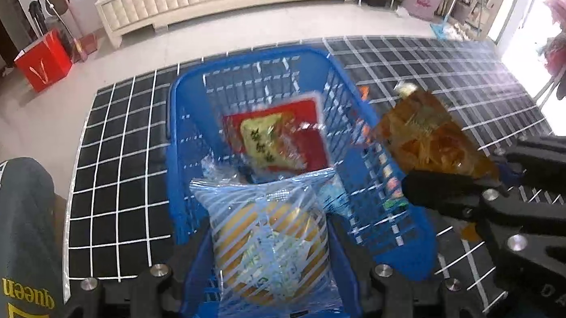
Query: Drag the orange snack packet located at (424, 137) horizontally toward the nearest side edge of the frame. Which of its sides is at the back, right or left? Format: JSON
Result: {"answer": "left"}
Query: Looking at this photo, which side of the red packet located at (278, 137) holds the orange snack packet located at (424, 137), left or right? Format: JSON
Result: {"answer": "right"}
Query: Suppose the orange snack packet located at (424, 137) were placed in the red packet located at (278, 137)'s spot. Would it appear larger in the camera image than it does now? Format: JSON
Result: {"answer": "no"}
